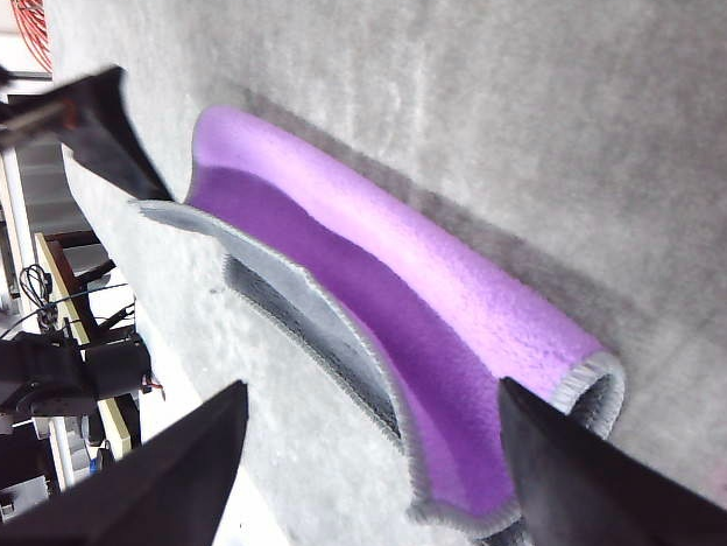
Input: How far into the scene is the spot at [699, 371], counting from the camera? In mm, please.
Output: 130
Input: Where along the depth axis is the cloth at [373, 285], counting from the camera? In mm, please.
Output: 205
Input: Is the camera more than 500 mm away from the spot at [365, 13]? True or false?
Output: false
